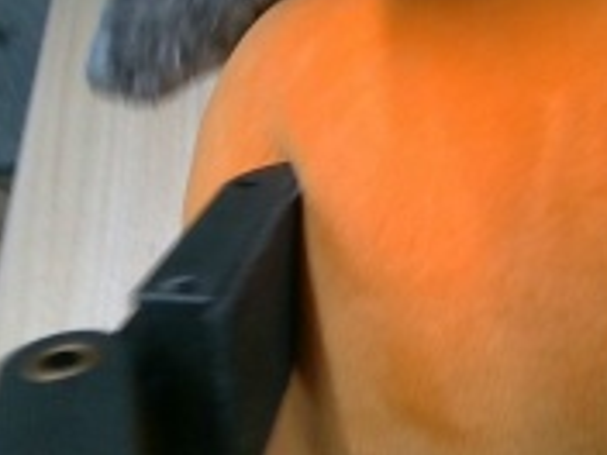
- How far does the camera sit from pixel (436, 229) in m?
= 0.081
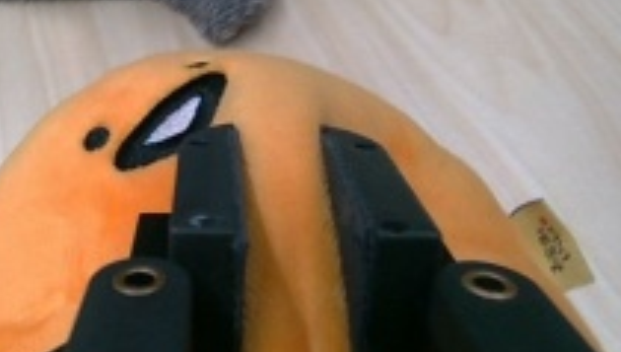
- How far does the camera sit from pixel (584, 161) in m?
= 0.232
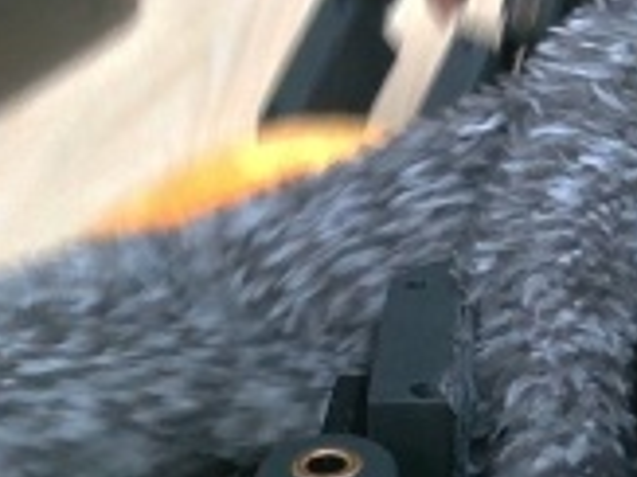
- How far does the camera sit from pixel (498, 279) in m?
= 0.084
